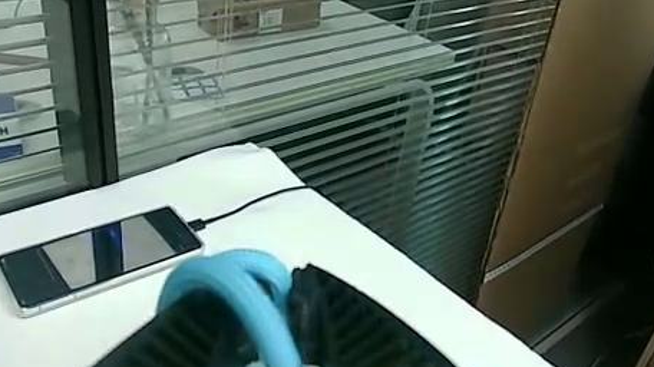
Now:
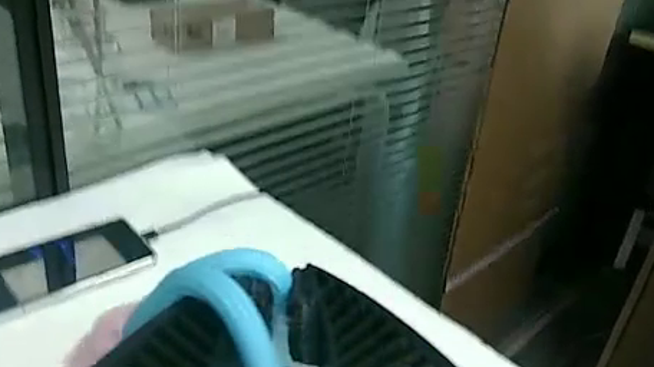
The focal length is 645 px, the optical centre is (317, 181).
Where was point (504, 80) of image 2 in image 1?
[553, 73]
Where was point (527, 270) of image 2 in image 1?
[568, 265]
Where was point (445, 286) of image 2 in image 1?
[483, 277]
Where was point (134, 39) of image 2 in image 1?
[182, 28]
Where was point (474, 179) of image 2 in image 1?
[517, 173]
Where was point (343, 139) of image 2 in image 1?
[387, 131]
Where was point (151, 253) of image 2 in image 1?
[198, 242]
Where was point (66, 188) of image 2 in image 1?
[115, 176]
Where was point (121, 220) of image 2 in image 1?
[168, 208]
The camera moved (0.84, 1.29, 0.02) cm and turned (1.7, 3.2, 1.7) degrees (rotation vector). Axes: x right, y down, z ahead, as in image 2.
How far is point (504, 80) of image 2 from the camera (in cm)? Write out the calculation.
In image 1: (553, 73)
Lens distortion: small
Without the rotation = (553, 73) rotated by (-1.7, -3.2, -1.7) degrees = (509, 88)
Shift in y = 88 - 80 = 8 px, too small to triangulate
Depth ≈ 109.7 cm
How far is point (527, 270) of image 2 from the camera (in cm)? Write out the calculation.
In image 1: (568, 265)
Lens distortion: small
Without the rotation = (568, 265) rotated by (-1.7, -3.2, -1.7) degrees = (531, 276)
Shift in y = 276 - 270 = 6 px, too small to triangulate
Depth ≈ 153.6 cm
